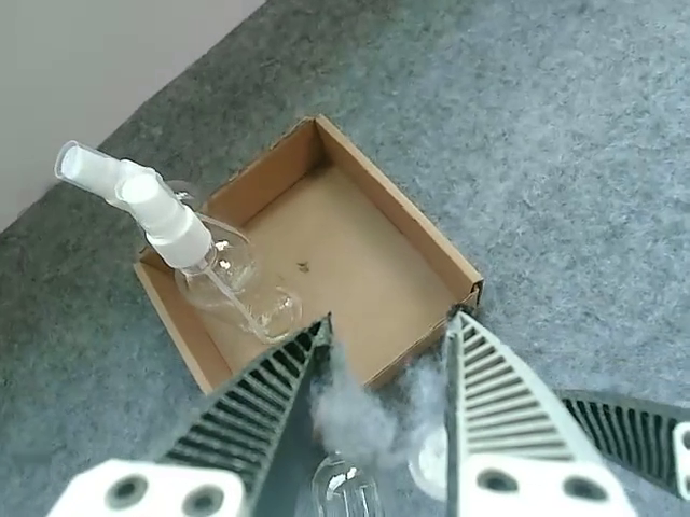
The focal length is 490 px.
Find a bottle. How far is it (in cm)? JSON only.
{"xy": [343, 490], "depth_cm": 26.5}
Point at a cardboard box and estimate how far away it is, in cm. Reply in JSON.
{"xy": [329, 225], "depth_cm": 32.6}
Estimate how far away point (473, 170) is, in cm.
31.5
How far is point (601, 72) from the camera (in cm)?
31.8
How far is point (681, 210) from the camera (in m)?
0.275
